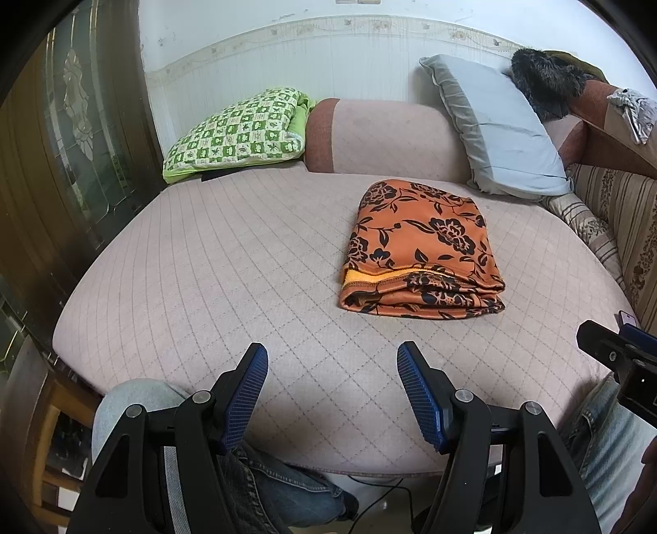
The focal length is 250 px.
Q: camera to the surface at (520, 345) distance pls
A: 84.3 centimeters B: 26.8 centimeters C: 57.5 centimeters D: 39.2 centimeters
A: B: 26.8 centimeters
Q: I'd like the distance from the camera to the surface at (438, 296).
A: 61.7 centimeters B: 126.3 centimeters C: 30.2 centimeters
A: C: 30.2 centimeters
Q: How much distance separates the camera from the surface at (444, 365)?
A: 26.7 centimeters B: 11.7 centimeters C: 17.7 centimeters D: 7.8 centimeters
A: A: 26.7 centimeters
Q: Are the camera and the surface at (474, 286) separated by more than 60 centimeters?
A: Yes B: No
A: B: No
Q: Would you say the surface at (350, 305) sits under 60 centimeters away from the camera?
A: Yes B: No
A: A: Yes
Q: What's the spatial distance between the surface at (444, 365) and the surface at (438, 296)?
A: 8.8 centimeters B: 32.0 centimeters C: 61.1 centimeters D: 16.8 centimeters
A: A: 8.8 centimeters
